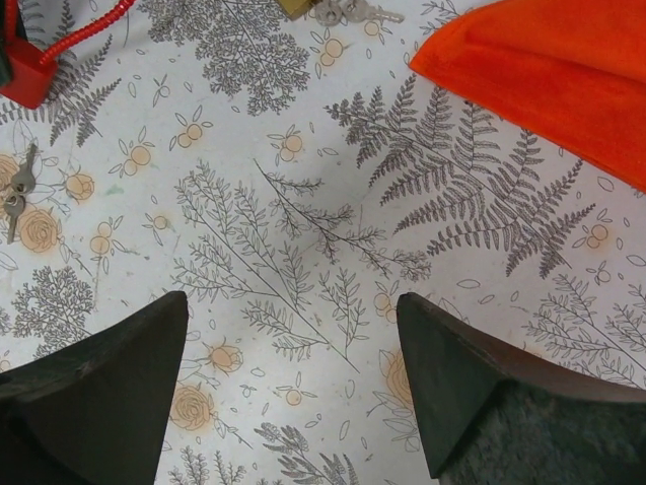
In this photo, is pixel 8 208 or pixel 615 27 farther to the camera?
pixel 8 208

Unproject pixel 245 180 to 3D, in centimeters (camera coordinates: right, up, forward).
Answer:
(-4.6, 3.7, 26.0)

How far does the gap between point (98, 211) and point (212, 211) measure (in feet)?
0.24

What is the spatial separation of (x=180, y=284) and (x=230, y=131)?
3.83 inches

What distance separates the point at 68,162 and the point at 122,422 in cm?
22.7

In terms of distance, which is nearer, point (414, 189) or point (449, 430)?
point (449, 430)

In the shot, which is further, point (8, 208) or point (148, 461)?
point (8, 208)

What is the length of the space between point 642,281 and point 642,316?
19mm

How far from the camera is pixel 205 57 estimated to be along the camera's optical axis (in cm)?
26.1

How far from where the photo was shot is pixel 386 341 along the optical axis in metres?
0.26

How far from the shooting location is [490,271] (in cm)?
25.3

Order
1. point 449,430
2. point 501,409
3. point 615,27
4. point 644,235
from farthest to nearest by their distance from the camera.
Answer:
1. point 644,235
2. point 615,27
3. point 449,430
4. point 501,409

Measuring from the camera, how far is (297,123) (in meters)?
0.26

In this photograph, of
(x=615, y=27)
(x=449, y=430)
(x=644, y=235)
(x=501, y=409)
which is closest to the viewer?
(x=501, y=409)

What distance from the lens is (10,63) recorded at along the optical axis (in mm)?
232

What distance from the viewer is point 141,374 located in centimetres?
10.3

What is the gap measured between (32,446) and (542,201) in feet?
0.85

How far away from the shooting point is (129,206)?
0.26 metres

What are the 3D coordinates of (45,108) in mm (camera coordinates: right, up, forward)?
(-176, 85, 265)

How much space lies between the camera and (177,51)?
0.857 feet

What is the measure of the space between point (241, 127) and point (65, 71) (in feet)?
0.39

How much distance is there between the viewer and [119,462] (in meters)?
0.09

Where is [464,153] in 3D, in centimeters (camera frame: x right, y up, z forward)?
(8.0, 5.0, 25.4)
